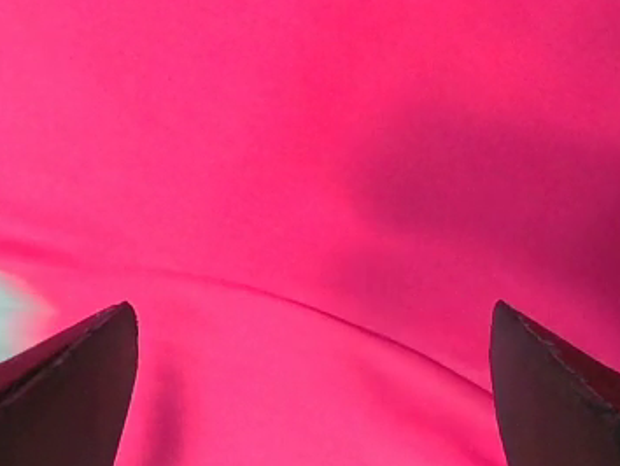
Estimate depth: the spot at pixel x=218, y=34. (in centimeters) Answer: 17.5 centimeters
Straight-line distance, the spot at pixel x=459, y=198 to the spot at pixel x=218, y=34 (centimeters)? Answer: 7.4 centimeters
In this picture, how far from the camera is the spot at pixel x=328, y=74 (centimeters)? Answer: 17.0 centimeters
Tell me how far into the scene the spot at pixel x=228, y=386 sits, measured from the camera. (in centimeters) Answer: 23.3 centimeters
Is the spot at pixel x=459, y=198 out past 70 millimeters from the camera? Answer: Yes
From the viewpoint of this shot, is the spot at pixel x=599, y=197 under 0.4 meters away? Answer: Yes
